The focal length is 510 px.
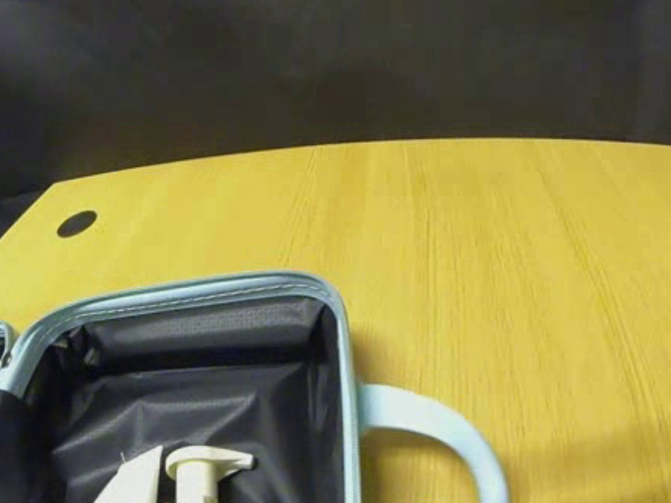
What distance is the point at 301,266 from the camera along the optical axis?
18.44 inches

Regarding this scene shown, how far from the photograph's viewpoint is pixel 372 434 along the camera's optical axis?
30.7 cm

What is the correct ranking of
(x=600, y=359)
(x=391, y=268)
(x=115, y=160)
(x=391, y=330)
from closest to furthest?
(x=600, y=359) → (x=391, y=330) → (x=391, y=268) → (x=115, y=160)

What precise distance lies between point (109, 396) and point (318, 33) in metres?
0.52

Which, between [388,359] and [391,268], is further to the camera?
[391,268]

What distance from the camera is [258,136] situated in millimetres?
686

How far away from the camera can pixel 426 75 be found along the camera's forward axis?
60.1 centimetres

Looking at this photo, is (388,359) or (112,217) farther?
(112,217)

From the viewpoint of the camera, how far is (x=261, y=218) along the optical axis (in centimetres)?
55.2

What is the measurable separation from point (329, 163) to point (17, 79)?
0.51 meters

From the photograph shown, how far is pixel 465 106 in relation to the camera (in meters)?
0.62

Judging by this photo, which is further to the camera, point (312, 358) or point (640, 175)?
point (640, 175)

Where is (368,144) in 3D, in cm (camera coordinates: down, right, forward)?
(-16.8, 4.6, 67.4)

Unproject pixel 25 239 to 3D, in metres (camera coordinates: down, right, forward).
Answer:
(-0.036, -0.452, 0.636)

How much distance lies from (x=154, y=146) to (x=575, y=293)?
0.61 meters

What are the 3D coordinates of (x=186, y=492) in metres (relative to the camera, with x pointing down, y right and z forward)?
(0.151, -0.082, 0.239)

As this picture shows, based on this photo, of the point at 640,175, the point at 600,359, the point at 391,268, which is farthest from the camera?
the point at 640,175

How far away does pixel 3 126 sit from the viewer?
0.68 meters

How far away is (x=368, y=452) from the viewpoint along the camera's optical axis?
296 millimetres

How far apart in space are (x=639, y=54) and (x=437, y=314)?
0.51m

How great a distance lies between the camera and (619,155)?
0.58 meters

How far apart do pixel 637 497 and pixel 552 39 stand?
1.892 ft

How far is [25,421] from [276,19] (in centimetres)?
56.7
